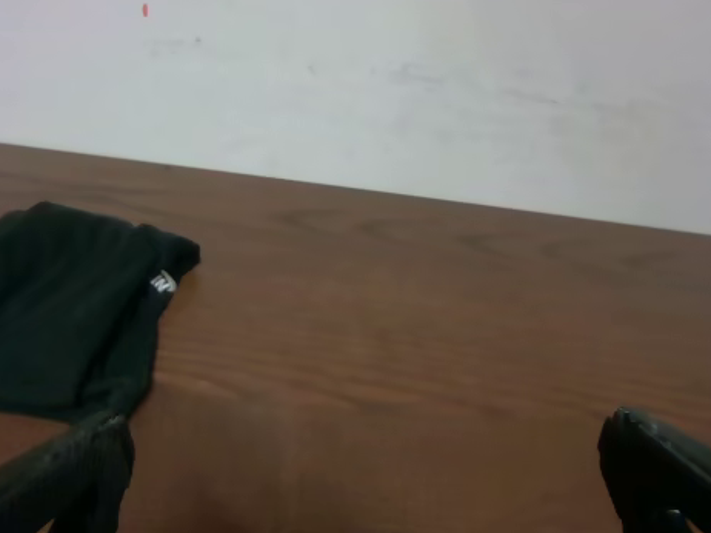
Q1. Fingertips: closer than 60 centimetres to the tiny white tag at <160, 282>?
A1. Yes

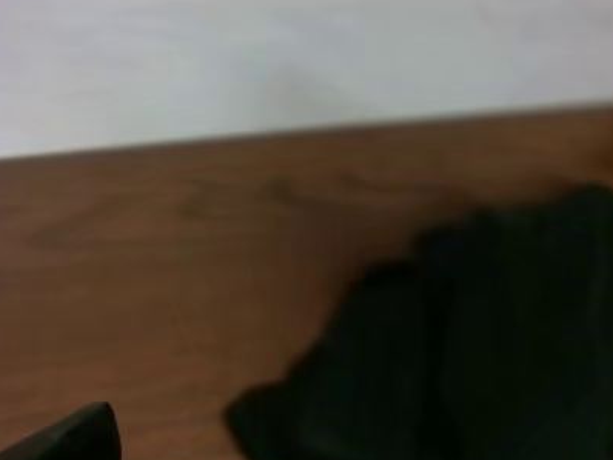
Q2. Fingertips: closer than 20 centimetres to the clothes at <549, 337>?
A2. No

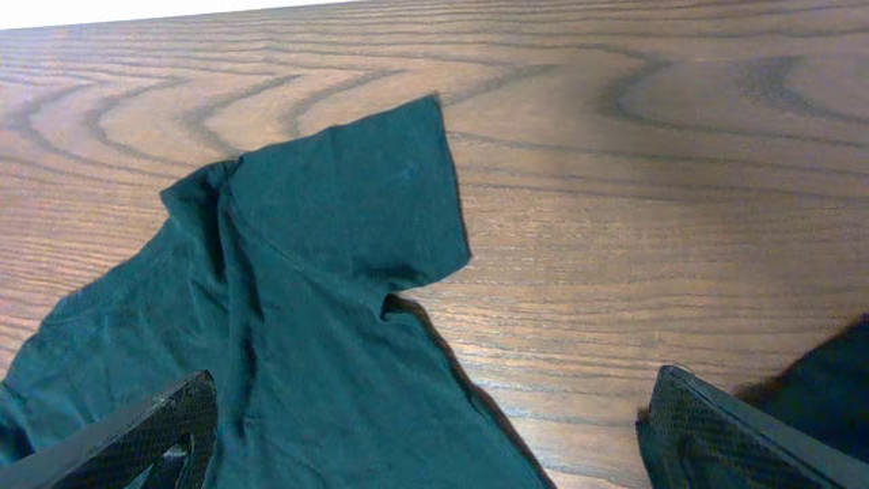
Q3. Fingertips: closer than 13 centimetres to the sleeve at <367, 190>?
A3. No

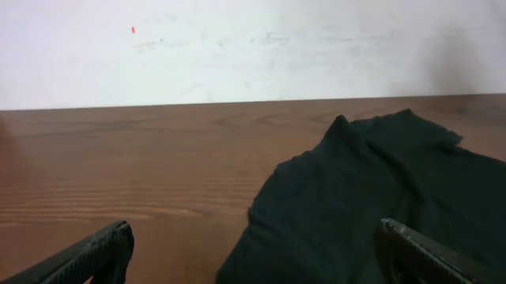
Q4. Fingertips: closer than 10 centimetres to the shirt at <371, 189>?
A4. No

